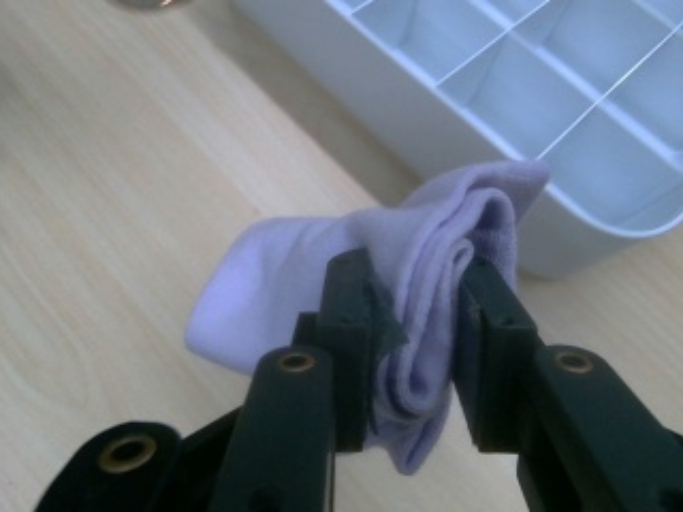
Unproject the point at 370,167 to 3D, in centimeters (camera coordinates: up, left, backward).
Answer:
(5.3, -1.7, -27.6)

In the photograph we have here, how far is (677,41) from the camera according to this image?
0.25 m

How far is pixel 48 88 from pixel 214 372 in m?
0.20

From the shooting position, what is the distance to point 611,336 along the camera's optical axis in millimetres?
249

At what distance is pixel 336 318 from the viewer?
0.243 ft

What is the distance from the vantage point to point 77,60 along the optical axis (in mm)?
292

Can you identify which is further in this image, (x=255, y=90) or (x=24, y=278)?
(x=255, y=90)

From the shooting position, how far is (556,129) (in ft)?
0.85

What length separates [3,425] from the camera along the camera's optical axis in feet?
0.73

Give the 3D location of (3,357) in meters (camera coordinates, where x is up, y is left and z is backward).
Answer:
(-0.050, 0.165, -0.233)

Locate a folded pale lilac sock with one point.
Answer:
(278, 278)

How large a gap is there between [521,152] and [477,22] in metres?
0.08

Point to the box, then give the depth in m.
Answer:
(570, 229), 0.192 m

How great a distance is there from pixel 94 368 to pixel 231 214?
0.10 metres

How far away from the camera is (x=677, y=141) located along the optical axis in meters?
0.28

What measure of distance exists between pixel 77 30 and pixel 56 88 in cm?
4.4

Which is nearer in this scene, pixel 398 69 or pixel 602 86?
pixel 398 69

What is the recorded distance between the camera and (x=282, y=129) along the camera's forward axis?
282 millimetres
